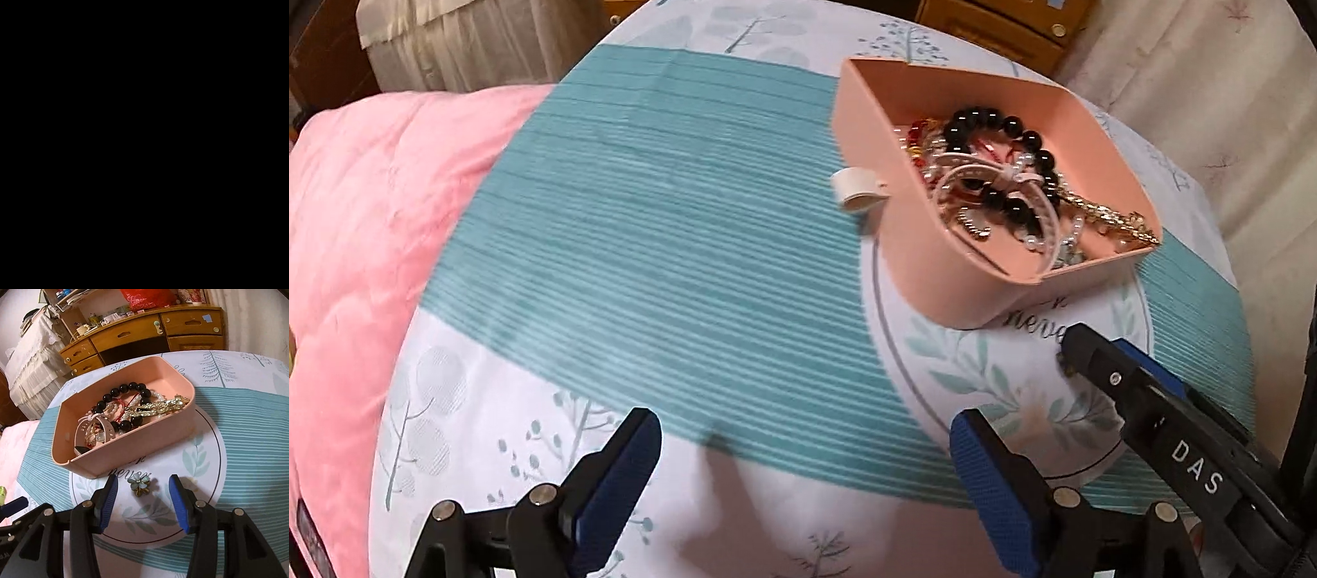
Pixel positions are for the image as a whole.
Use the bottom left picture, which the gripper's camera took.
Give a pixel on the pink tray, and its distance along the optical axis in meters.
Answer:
(131, 451), 0.134 meters

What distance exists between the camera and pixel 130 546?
0.099 metres

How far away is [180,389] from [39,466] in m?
0.287

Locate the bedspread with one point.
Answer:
[265, 433]

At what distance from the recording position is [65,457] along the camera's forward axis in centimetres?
15.0

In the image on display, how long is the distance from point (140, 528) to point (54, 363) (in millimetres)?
1324

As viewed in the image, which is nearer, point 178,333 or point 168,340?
point 178,333

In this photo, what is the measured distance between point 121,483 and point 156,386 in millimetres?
154

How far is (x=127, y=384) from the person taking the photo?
8.31 inches

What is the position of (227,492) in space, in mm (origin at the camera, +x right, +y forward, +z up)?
(78, 101, -54)

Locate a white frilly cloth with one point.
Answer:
[31,362]

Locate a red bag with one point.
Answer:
(149,296)

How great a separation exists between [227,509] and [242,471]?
4.0cm

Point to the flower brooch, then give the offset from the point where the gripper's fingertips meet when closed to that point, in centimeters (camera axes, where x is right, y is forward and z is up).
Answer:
(140, 484), offset (-0.4, 0.3, -0.6)

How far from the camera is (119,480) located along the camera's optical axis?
0.470ft

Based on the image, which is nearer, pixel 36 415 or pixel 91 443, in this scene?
pixel 91 443

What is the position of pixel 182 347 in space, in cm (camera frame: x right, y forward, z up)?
(22.8, 68.0, 52.1)

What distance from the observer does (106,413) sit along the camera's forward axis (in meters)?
0.202

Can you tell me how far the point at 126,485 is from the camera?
138 millimetres

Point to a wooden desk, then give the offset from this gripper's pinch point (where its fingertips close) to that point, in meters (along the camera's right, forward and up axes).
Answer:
(153,333), offset (0.055, 0.518, 0.634)

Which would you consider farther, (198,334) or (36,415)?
(36,415)

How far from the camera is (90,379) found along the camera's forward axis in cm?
31.8

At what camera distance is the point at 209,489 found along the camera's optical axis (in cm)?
10.9
